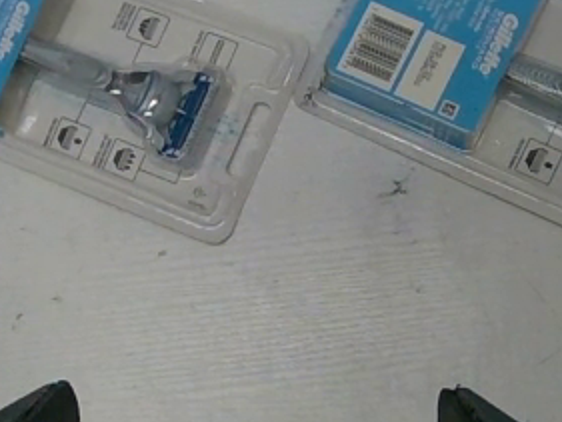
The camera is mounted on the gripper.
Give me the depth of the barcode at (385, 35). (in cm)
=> In this image, the depth of the barcode at (385, 35) is roughly 32.9 cm.
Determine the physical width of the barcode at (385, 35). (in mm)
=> The barcode at (385, 35) has a width of 23 mm.
